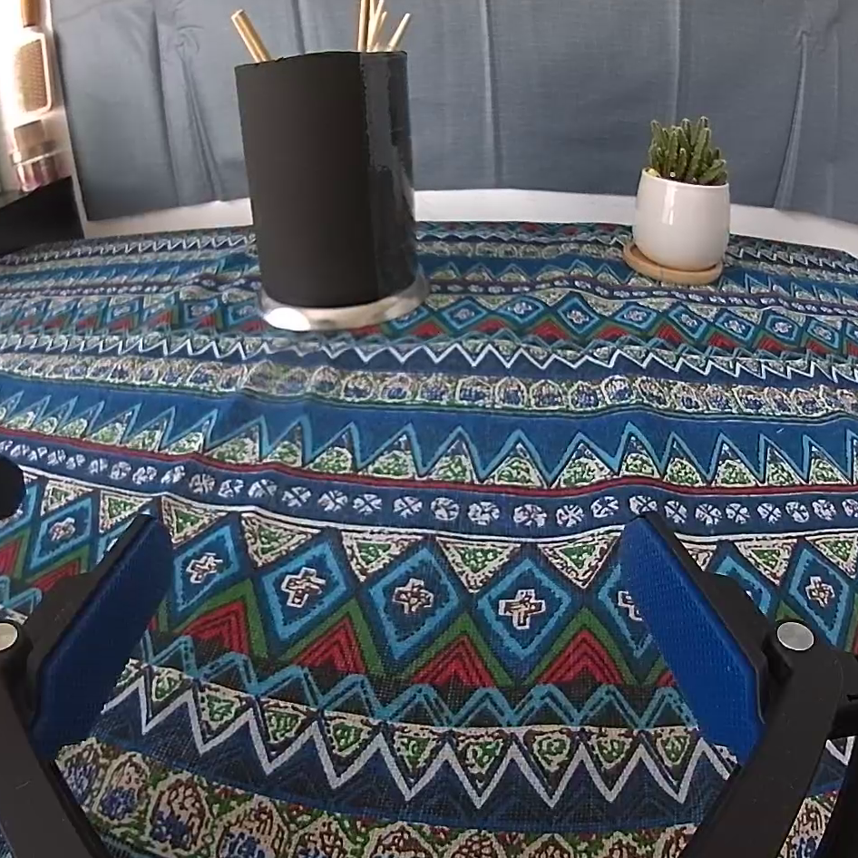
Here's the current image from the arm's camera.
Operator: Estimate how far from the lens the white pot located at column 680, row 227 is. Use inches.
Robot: 14 in
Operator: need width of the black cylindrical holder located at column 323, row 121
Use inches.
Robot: 4 in
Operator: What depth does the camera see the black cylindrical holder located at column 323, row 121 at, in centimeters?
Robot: 28 cm
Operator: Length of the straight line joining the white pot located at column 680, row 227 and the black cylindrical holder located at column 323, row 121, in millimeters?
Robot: 260 mm
